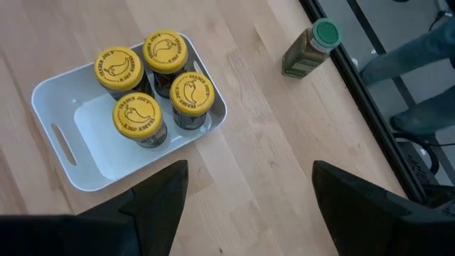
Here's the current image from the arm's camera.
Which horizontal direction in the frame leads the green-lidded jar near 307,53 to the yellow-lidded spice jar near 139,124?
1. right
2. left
2
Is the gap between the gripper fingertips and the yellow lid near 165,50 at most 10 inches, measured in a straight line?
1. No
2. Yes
2
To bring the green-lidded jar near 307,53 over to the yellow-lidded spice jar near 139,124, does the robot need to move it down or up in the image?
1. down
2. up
1
